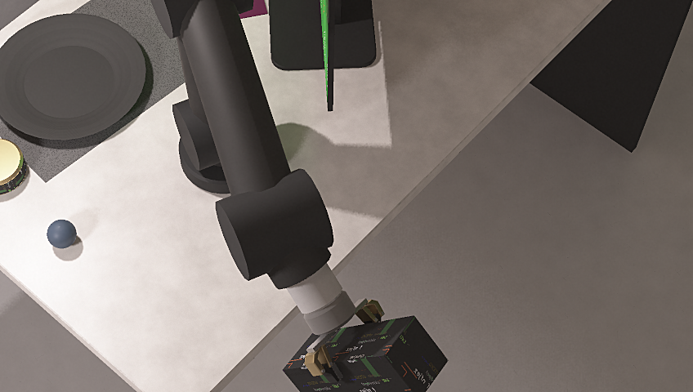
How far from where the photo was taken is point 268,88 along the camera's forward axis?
81.40 inches

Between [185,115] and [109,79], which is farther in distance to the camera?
[109,79]

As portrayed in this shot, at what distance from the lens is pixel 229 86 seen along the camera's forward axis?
1617 mm

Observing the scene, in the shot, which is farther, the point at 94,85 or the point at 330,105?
the point at 94,85

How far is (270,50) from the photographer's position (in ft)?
6.876

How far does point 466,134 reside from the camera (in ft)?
6.660

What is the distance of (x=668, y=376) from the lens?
2.822m

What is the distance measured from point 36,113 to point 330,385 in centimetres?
69.9

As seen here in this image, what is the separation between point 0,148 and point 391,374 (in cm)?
75.6

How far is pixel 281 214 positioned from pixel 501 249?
1.485 metres

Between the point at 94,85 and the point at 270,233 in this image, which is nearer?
the point at 270,233

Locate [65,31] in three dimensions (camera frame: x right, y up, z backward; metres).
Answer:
(-0.453, 0.266, -2.103)

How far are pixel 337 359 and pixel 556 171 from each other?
5.181 ft

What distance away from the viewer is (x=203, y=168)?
1906mm

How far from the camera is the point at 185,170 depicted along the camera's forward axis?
1.963 meters

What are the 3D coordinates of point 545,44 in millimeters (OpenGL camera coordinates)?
(324, 247, -2123)

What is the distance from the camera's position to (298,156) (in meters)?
2.003
